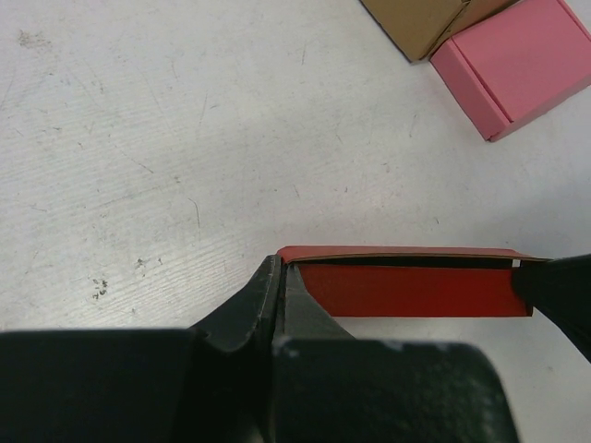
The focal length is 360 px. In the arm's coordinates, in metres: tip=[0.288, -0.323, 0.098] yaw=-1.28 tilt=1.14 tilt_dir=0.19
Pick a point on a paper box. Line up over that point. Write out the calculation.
Paper box: at (354, 281)
Going straight down, the gripper lands at: (259, 284)
Gap right in the image: about 0.032 m
Gap up in the image: about -0.004 m
Image right, in the arm's axes = (cos(yaw), sin(yaw)) = (cos(-1.28), sin(-1.28)) = (0.287, -0.958)
Image up, in the arm's axes = (-sin(yaw), cos(yaw)) = (0.958, 0.287)
Move = gap right * image right + gap up * image up = 0.032 * (0.287, -0.958) + (-0.004) * (0.958, 0.287) = (0.005, -0.032) m
Goal = tip + move = (0.288, -0.323) + (0.005, -0.032) = (0.293, -0.355) m
Length of the move = sqrt(0.005^2 + (-0.032)^2) = 0.032 m
Lined up to begin with (within 0.02 m)? 0.032 >= 0.02, so no
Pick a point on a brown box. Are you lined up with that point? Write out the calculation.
Brown box: at (417, 25)
Going straight down, the gripper lands at: (259, 284)
Gap right in the image: about 0.107 m
Gap up in the image: about 0.190 m
Image right, in the arm's axes = (cos(yaw), sin(yaw)) = (cos(-1.28), sin(-1.28)) = (0.287, -0.958)
Image up, in the arm's axes = (-sin(yaw), cos(yaw)) = (0.958, 0.287)
Move = gap right * image right + gap up * image up = 0.107 * (0.287, -0.958) + 0.190 * (0.958, 0.287) = (0.213, -0.048) m
Goal = tip + move = (0.288, -0.323) + (0.213, -0.048) = (0.501, -0.371) m
Length of the move = sqrt(0.213^2 + (-0.048)^2) = 0.218 m
Lined up (within 0.02 m)? 0.218 >= 0.02, so no
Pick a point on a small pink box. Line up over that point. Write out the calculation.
Small pink box: at (518, 64)
Going straight down, the gripper lands at: (259, 284)
Gap right in the image: about 0.191 m
Gap up in the image: about 0.171 m
Image right, in the arm's axes = (cos(yaw), sin(yaw)) = (cos(-1.28), sin(-1.28)) = (0.287, -0.958)
Image up, in the arm's axes = (-sin(yaw), cos(yaw)) = (0.958, 0.287)
Move = gap right * image right + gap up * image up = 0.191 * (0.287, -0.958) + 0.171 * (0.958, 0.287) = (0.219, -0.134) m
Goal = tip + move = (0.288, -0.323) + (0.219, -0.134) = (0.507, -0.457) m
Length of the move = sqrt(0.219^2 + (-0.134)^2) = 0.257 m
Lined up to begin with (within 0.02 m)? 0.257 >= 0.02, so no
